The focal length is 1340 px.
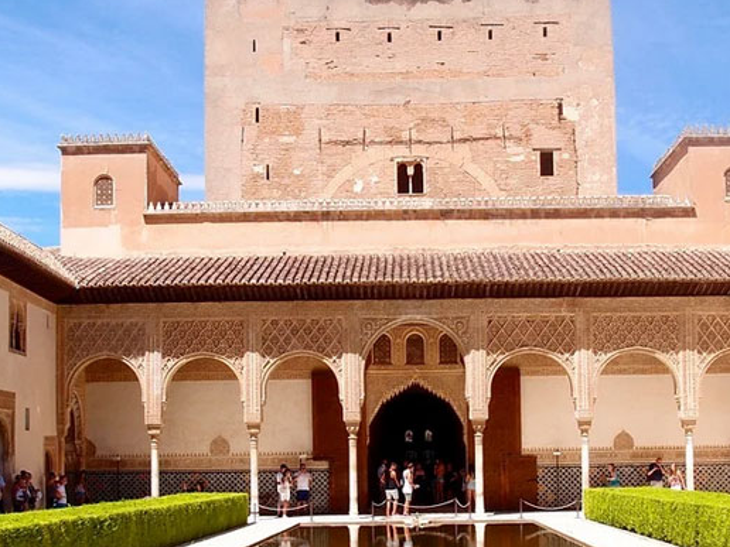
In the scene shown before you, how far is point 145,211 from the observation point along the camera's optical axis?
25.9 meters

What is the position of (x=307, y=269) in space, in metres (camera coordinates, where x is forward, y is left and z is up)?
(22.54, 0.96, 0.07)

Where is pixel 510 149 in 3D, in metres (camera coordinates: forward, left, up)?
(30.14, -3.27, 2.81)

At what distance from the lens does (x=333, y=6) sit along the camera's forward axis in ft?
103

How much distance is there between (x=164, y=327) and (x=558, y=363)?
22.6 feet

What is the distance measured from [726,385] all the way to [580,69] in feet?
30.6

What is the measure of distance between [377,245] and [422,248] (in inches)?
34.3

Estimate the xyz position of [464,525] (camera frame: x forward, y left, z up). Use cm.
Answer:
(2114, -158, -400)

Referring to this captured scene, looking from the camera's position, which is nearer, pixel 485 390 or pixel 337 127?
pixel 485 390

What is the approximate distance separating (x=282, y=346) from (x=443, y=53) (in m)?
11.0

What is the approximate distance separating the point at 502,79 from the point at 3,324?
1469 centimetres

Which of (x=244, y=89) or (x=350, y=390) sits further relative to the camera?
(x=244, y=89)

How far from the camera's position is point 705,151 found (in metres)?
25.7

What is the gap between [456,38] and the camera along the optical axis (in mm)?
30957

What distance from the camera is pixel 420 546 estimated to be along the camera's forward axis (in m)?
16.5

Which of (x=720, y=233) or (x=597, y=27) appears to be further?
(x=597, y=27)

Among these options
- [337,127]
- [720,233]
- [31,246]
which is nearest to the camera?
[31,246]

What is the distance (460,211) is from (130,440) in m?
7.52

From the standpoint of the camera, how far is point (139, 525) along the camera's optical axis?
15.2 meters

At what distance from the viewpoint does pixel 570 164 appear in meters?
30.2

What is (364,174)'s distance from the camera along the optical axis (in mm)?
30244

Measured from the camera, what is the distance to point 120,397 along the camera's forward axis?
24722mm

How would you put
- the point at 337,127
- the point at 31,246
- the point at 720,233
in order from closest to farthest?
the point at 31,246 < the point at 720,233 < the point at 337,127
